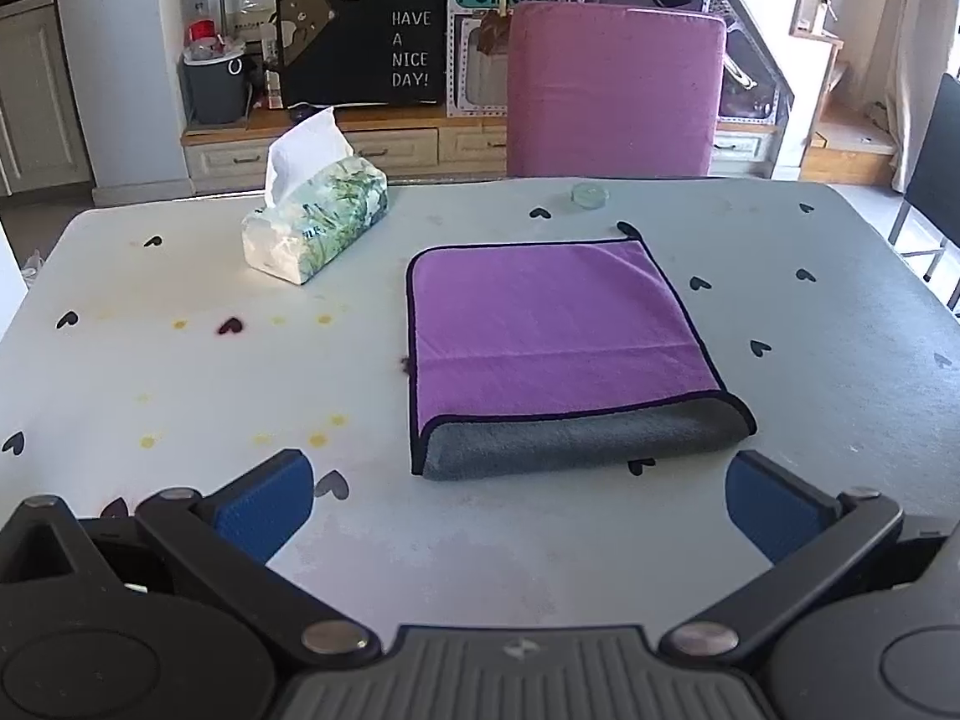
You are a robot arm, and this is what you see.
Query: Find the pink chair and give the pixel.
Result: 614,93
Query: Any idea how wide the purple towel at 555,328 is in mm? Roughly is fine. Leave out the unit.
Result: 299
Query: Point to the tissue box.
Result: 317,223
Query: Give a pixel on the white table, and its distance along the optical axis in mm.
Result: 187,370, 546 millimetres
